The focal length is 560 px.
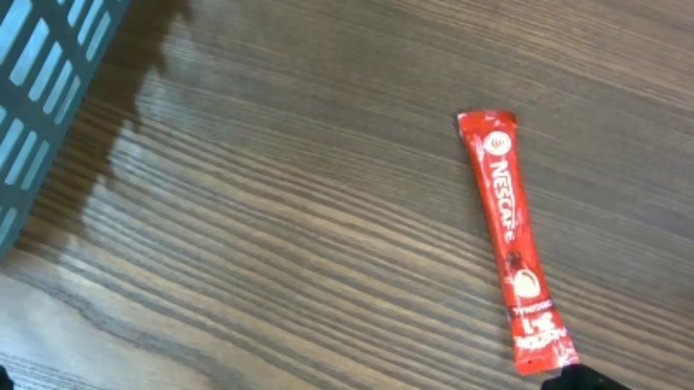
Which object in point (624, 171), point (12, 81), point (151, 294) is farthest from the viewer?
point (624, 171)

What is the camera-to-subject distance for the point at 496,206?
0.336 meters

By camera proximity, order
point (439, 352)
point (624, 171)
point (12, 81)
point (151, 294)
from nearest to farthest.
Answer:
point (12, 81) → point (151, 294) → point (439, 352) → point (624, 171)

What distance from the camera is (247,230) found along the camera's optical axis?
319 millimetres

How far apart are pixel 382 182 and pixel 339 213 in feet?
0.104

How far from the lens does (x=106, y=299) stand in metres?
0.300

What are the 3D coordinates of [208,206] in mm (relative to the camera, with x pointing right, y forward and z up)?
(-80, 317, -6)

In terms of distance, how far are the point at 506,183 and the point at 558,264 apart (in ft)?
0.190

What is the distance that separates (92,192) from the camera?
0.307 meters

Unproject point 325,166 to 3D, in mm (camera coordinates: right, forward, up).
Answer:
(-13, 331, 17)

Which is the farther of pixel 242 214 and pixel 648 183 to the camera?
pixel 648 183

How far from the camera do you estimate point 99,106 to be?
31.3 centimetres

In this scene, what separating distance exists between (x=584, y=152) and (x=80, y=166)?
301mm

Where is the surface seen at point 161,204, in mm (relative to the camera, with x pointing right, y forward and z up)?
(-107, 312, -5)

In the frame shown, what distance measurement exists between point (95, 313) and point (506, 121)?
26.2 cm

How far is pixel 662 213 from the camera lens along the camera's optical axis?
36.1 cm

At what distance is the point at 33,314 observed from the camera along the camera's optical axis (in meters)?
0.292

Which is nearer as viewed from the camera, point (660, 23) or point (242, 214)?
point (242, 214)

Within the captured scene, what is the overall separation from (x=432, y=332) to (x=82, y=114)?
23.8 cm

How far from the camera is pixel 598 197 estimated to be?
355 millimetres

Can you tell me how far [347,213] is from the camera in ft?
1.080

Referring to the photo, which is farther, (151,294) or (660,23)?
(660,23)

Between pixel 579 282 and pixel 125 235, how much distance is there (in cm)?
26.6
